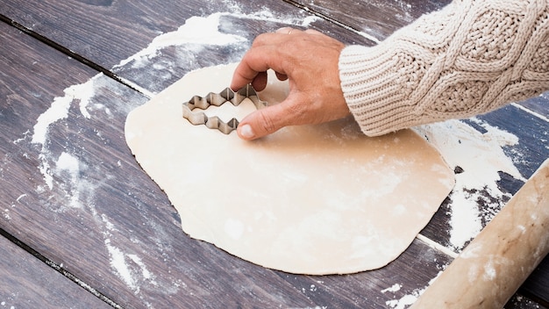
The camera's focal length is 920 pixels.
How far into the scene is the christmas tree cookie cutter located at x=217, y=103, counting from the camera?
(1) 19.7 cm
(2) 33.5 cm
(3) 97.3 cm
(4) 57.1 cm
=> 3
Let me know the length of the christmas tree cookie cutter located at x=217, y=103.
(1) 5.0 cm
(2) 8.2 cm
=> 2
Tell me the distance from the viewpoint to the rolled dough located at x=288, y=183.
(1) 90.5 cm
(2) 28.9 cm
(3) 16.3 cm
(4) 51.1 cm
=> 1
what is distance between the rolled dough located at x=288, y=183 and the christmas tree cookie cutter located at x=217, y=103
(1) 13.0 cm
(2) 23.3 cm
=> 1
